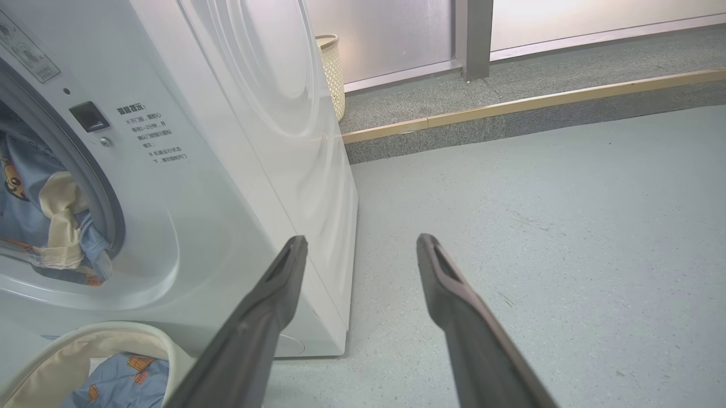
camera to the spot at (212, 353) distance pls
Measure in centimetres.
6.2 centimetres.

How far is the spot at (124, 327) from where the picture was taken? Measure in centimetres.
40.0 centimetres.

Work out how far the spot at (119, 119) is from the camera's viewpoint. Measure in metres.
0.198 metres.

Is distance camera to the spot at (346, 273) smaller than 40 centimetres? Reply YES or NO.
NO.

